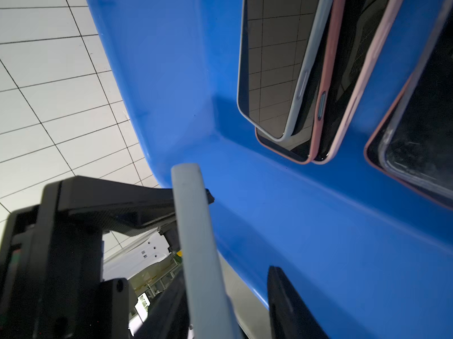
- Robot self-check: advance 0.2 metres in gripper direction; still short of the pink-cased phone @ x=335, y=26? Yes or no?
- No
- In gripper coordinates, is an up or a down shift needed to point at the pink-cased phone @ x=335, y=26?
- The gripper should go up.
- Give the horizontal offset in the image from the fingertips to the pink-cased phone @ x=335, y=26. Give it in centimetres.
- 6.5 centimetres right, more or less.
